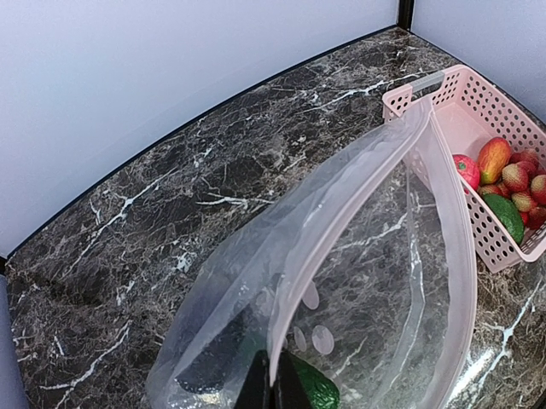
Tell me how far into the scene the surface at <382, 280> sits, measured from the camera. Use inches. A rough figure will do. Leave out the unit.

13

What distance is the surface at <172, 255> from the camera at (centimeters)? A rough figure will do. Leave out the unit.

40

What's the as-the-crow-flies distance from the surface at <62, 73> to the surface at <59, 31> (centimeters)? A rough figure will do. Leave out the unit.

7

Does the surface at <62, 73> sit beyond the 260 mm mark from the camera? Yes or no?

Yes

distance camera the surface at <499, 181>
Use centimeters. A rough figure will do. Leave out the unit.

33

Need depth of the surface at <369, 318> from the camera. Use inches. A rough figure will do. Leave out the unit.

13

